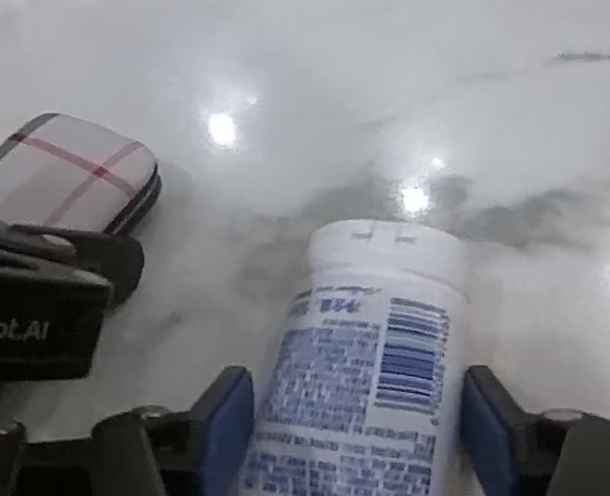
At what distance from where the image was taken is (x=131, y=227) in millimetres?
200

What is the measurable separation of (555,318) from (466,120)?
0.083 metres

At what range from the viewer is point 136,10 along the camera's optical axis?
294mm

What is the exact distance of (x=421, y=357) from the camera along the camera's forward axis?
136 mm

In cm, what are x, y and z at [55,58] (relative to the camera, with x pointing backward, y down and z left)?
(-27.5, -7.9, 10.7)

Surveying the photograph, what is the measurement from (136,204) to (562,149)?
139 mm

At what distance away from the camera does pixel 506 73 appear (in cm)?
24.8

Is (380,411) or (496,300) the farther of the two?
(496,300)

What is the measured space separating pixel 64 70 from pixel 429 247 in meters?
0.189

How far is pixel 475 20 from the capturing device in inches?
10.69

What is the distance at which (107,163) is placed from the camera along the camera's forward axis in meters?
0.196

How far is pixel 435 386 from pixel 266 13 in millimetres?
200

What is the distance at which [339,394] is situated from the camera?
13.3 cm

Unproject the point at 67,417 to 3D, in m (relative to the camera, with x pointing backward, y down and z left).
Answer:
(-0.173, 0.045, 0.063)

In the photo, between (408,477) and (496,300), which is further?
(496,300)

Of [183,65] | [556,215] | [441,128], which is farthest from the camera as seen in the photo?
[183,65]

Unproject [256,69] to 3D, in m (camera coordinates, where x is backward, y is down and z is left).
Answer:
(-0.258, -0.068, 0.019)

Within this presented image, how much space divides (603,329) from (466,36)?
0.139 meters

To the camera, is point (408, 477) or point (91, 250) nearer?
point (408, 477)

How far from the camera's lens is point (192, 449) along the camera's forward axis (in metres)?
0.094

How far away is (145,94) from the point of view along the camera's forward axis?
25.4 centimetres

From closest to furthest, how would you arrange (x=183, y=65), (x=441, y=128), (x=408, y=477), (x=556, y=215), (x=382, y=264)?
(x=408, y=477), (x=382, y=264), (x=556, y=215), (x=441, y=128), (x=183, y=65)

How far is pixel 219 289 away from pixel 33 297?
89 millimetres
